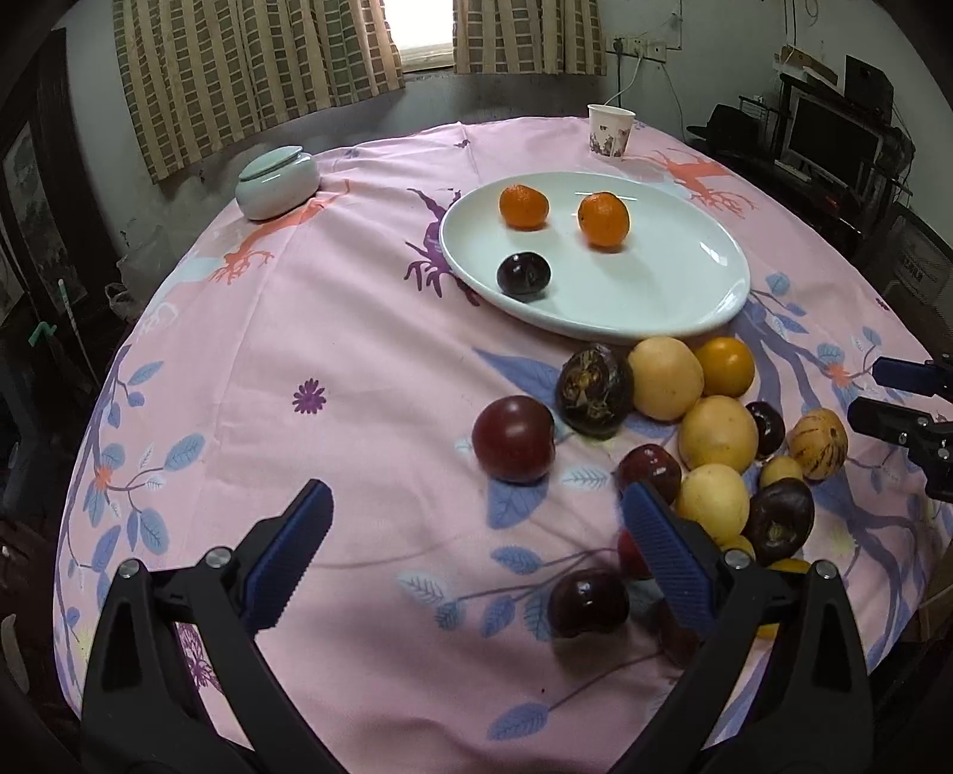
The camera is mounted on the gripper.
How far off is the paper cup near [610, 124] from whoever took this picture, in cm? ~40.1 cm.
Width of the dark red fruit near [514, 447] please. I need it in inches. ~1.5 in.
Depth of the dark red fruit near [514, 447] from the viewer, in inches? ~6.1 in.
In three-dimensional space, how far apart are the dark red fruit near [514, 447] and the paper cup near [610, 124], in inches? ~19.3 in.
